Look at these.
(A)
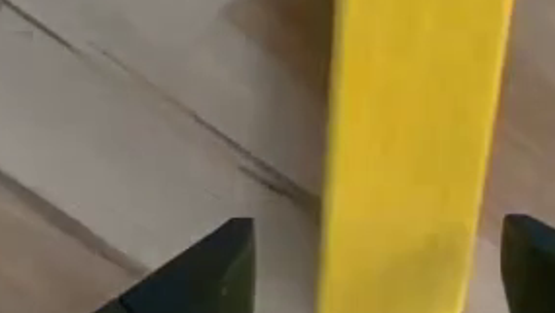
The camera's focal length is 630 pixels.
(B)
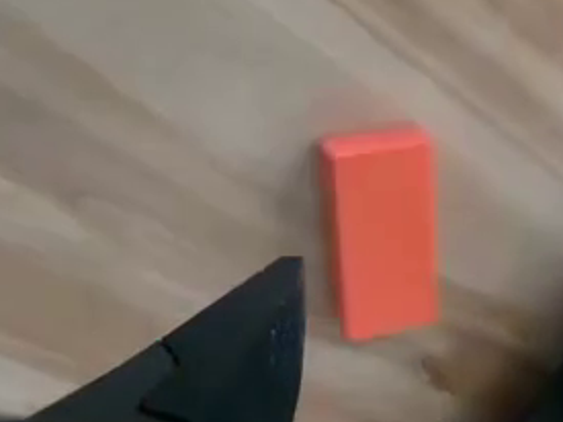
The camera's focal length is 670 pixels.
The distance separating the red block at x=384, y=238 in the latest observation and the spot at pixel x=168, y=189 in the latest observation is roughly 2.4 inches.
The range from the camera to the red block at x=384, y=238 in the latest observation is 7.5 inches.
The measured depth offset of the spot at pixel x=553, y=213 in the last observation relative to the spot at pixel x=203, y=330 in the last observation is 5.3 inches.
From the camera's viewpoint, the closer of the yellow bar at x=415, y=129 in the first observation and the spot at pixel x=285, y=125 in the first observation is the yellow bar at x=415, y=129 in the first observation.
